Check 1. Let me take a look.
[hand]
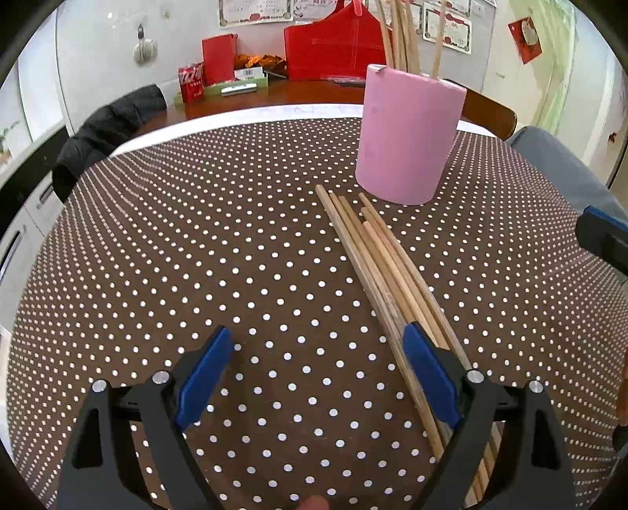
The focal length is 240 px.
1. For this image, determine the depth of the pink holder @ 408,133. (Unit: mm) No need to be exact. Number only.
147
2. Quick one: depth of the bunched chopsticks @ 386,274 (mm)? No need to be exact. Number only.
146
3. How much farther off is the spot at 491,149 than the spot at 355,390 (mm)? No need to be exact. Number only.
213
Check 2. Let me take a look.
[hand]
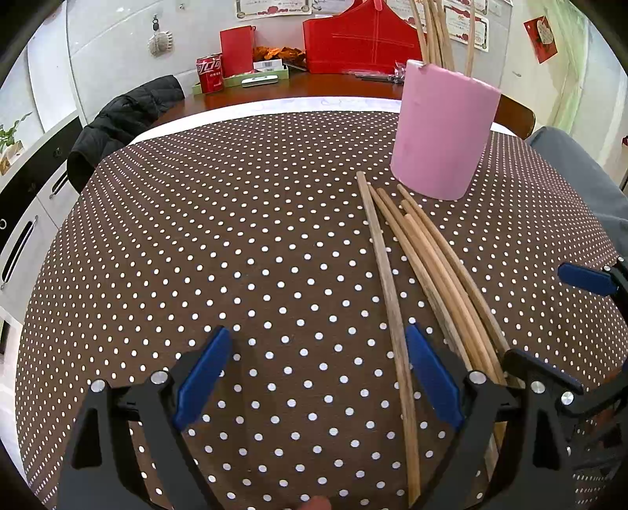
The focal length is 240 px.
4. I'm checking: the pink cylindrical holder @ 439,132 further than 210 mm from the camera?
no
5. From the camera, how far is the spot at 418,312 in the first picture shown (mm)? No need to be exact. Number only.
128
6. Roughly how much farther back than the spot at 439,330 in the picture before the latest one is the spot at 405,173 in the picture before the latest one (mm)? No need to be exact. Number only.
51
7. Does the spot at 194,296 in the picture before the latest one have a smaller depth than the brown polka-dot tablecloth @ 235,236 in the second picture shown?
yes
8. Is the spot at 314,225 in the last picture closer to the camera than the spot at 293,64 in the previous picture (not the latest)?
yes
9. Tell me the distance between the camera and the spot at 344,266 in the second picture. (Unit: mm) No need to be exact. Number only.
144
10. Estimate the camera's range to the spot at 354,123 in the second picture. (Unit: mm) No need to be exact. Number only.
279
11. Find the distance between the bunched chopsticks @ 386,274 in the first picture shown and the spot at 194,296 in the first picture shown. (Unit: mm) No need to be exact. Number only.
121
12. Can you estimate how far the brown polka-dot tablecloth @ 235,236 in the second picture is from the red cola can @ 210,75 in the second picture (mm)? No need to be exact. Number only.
592
